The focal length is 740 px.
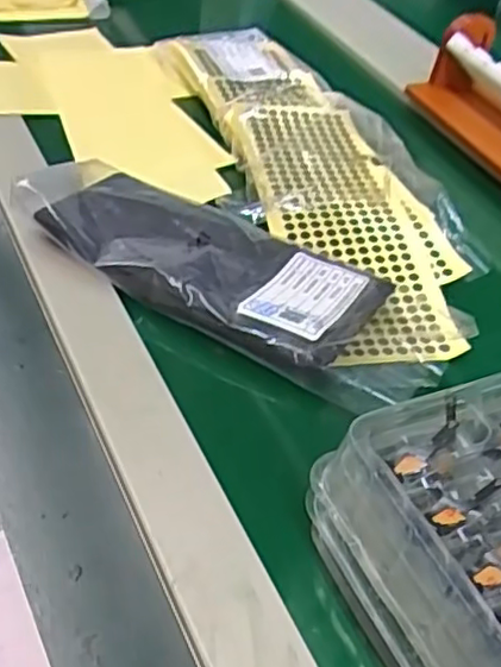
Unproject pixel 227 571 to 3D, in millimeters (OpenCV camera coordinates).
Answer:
(-9, 95, 286)

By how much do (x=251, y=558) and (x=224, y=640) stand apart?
0.040m

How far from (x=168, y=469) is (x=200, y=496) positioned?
24 mm

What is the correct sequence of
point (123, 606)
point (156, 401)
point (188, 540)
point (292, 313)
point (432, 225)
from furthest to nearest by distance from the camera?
point (432, 225)
point (292, 313)
point (156, 401)
point (188, 540)
point (123, 606)

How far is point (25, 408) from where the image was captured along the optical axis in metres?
0.340

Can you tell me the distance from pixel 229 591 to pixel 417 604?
0.245ft

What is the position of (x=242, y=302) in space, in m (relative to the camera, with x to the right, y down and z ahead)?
(-0.005, -0.015, 0.401)

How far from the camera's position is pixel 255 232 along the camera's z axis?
45.2 centimetres

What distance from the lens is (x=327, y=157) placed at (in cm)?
45.5

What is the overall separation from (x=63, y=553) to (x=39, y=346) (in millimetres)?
122

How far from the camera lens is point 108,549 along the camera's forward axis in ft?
0.943

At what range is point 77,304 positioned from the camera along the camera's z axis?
1.351ft

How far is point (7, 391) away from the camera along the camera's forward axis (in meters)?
0.347

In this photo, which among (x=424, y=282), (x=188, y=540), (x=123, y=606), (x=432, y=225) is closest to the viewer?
(x=123, y=606)

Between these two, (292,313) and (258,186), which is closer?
(292,313)

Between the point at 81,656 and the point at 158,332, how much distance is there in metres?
0.209

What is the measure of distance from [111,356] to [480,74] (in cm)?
38.3

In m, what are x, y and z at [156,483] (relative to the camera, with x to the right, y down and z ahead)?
(-0.042, 0.067, 0.323)

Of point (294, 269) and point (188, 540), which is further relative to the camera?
point (294, 269)

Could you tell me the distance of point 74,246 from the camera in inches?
16.68

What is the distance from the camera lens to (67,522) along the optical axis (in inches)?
11.63

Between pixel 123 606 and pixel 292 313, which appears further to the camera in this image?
pixel 292 313

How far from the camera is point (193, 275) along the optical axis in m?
0.418
